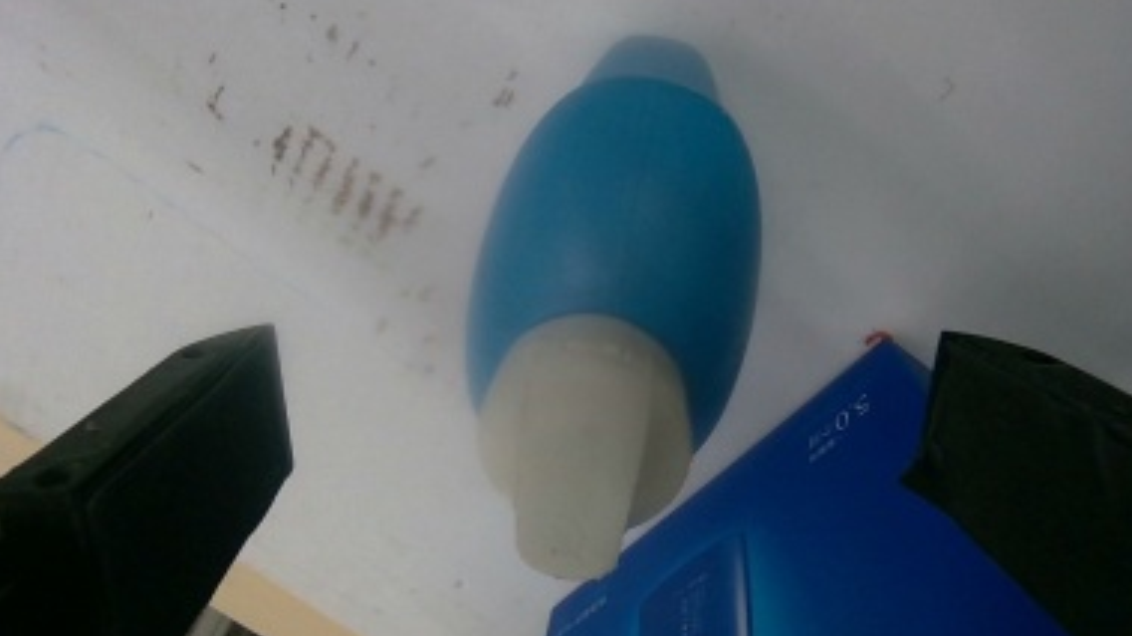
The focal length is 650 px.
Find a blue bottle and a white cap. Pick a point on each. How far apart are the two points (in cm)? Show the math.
Blue bottle: at (613, 294), depth ≈ 10.3 cm
White cap: at (586, 449), depth ≈ 9.2 cm
Difference across the image ≈ 2.3 cm
Depth difference = 10.3 − 9.2 = 1.1 cm
Straight-line distance = √(difference across the image² + depth difference²) = √(2.3² + 1.1²) = 2.5 cm
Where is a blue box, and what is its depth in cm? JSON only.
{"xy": [807, 562], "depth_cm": 23.3}
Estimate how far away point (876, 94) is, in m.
0.240
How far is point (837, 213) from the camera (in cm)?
26.0
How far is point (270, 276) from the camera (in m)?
0.321
